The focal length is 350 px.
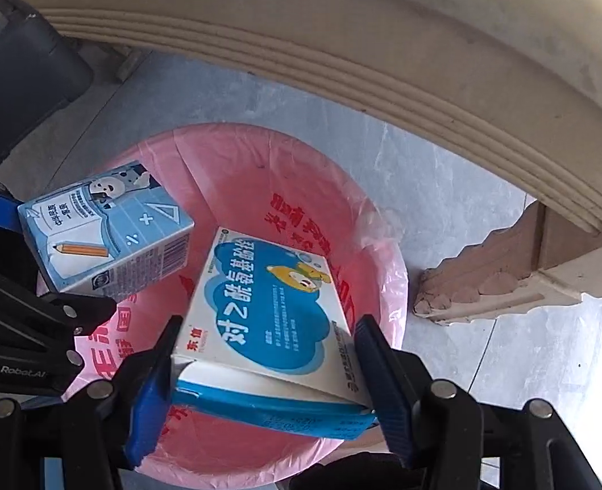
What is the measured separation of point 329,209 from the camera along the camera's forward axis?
26.4 cm

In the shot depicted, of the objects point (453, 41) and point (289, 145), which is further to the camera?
point (289, 145)

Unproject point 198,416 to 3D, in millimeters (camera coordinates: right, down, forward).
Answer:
(-88, 153, 275)

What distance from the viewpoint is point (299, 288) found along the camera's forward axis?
0.441 feet

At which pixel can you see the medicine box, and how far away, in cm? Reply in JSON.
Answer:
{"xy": [276, 322], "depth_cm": 11.2}

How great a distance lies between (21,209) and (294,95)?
51.9 centimetres

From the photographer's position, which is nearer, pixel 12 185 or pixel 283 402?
pixel 283 402

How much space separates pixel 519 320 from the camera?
1.607 feet

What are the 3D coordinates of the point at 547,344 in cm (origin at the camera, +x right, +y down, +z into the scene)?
(43.4, 17.5, 48.1)

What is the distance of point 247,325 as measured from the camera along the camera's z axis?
0.350 ft

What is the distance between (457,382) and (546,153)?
1.456 ft

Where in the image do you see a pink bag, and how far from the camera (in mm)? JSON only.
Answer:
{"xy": [333, 214], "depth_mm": 264}

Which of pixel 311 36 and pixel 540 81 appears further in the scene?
pixel 311 36

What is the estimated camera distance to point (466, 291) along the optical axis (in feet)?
1.075

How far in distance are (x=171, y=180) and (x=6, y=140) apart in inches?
8.95

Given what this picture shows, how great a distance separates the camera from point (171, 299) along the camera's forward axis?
368 millimetres

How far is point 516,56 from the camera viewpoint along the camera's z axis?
0.081m

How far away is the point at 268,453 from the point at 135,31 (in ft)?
0.899

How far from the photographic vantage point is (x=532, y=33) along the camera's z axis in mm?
66
